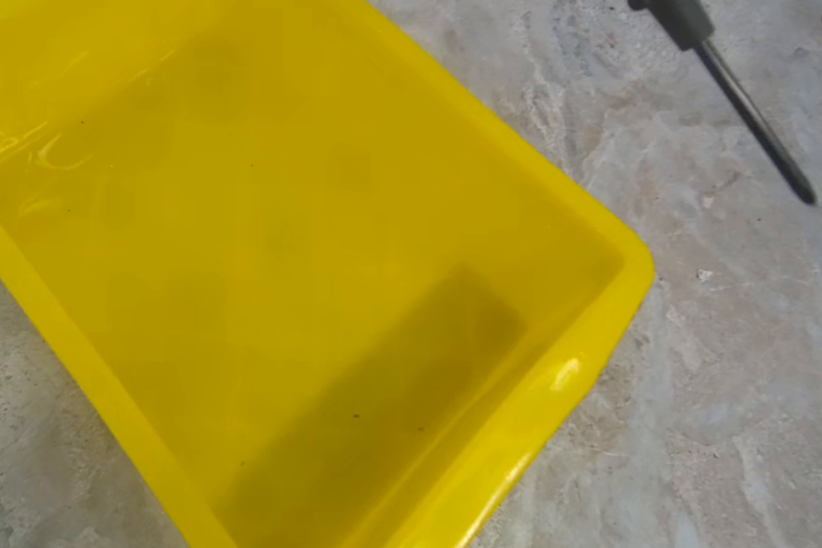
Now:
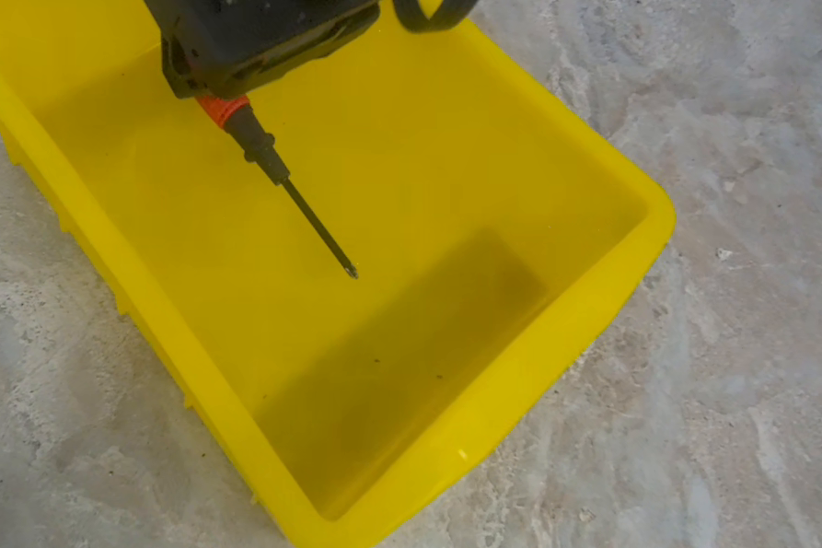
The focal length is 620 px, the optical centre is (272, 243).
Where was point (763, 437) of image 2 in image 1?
[748, 466]
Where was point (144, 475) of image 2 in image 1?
out of view
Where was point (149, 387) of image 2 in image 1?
[123, 460]
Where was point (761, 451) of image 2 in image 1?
[746, 482]
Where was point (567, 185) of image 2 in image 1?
[543, 231]
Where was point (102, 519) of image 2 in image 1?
out of view
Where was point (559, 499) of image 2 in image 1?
out of view
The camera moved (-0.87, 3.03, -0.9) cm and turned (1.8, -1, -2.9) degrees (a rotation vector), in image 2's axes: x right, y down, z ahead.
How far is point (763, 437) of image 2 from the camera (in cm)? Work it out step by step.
In image 1: (748, 466)
Lens distortion: small, but non-square pixels can throw off triangulation
Depth by eye ≈ 26.8 cm
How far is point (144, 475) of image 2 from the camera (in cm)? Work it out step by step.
In image 1: out of view, so can't triangulate
Depth by eye ≈ 23.7 cm
